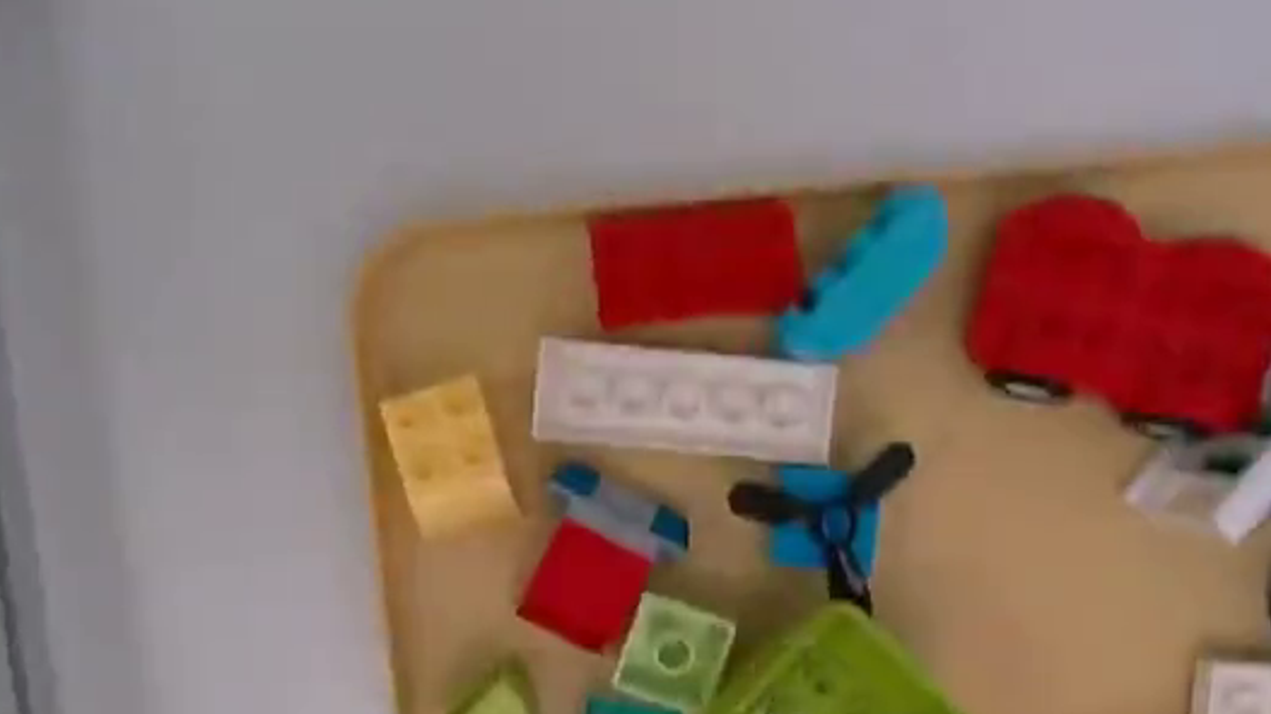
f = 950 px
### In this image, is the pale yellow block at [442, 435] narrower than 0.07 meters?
yes

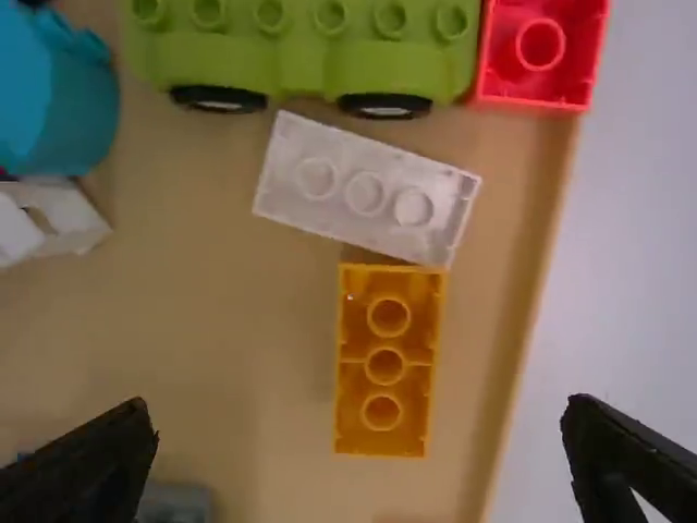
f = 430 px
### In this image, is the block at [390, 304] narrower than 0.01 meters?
no

